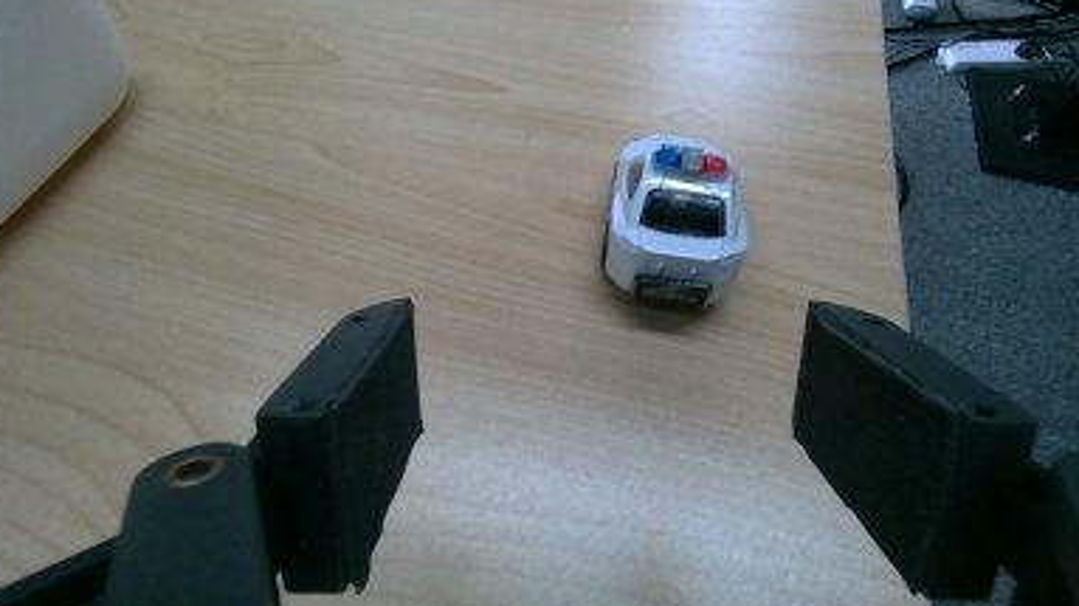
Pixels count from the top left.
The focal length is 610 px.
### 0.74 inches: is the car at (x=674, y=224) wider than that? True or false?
True.

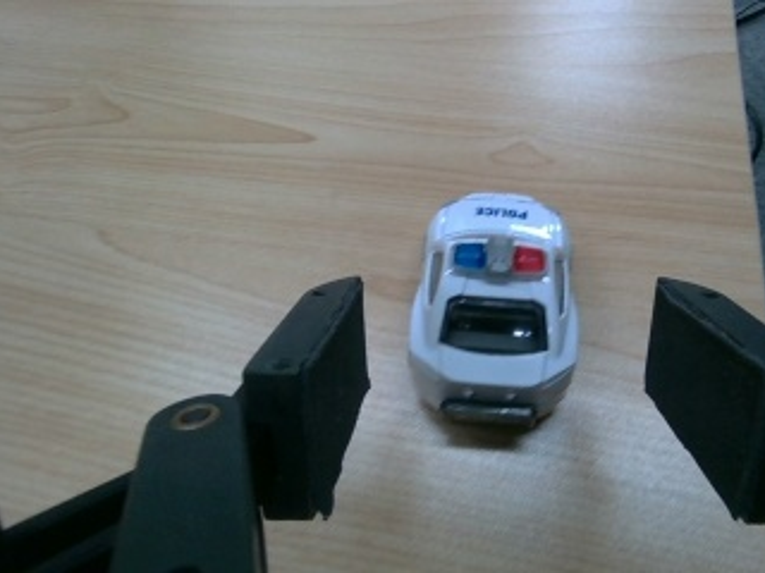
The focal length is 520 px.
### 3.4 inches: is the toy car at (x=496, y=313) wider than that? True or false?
False.

